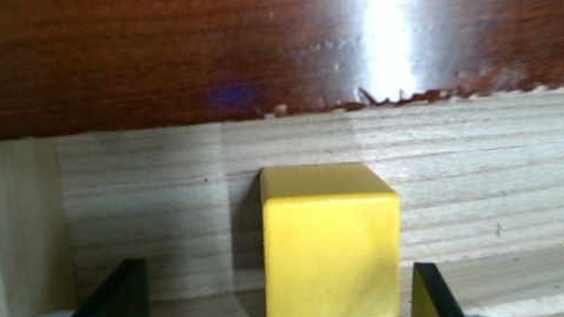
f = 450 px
You point straight at the yellow block after moving 1.7 centimeters to the right and 2.2 centimeters up.
From where the picture was taken, the yellow block is about 15.9 centimeters away.
